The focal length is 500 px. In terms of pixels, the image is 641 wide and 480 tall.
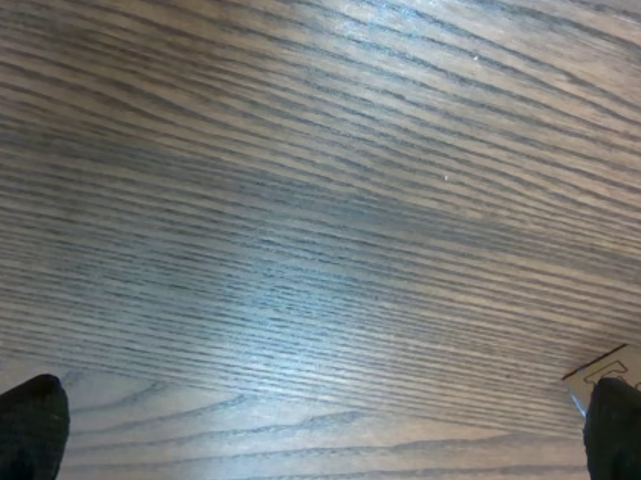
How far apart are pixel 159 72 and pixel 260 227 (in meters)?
0.057

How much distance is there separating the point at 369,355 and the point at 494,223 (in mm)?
69

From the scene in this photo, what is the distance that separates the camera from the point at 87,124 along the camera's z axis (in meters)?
0.148

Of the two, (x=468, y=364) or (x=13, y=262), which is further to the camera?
(x=468, y=364)

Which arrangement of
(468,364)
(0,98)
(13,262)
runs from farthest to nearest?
(468,364) → (13,262) → (0,98)

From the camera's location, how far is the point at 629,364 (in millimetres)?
196

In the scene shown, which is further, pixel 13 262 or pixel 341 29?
pixel 13 262

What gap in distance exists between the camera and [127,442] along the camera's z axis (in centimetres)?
20.3

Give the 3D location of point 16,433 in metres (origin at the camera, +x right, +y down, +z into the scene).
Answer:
(-0.046, 0.029, 0.075)

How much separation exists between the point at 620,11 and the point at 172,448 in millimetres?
225

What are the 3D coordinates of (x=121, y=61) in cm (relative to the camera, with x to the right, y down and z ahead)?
(-5.7, -5.1, 14.1)

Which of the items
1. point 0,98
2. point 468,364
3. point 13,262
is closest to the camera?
point 0,98

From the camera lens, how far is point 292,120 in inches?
6.01

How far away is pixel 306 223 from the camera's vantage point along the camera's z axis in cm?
16.8

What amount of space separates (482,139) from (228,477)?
0.567 ft

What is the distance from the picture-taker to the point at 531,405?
0.702 ft

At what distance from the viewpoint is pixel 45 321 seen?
175 mm

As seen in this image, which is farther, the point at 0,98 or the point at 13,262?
the point at 13,262

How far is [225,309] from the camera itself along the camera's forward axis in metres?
0.180

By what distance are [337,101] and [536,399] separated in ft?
0.503

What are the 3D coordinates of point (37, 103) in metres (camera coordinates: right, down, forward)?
(-0.083, -0.040, 0.144)

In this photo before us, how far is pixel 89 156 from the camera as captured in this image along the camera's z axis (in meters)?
0.152
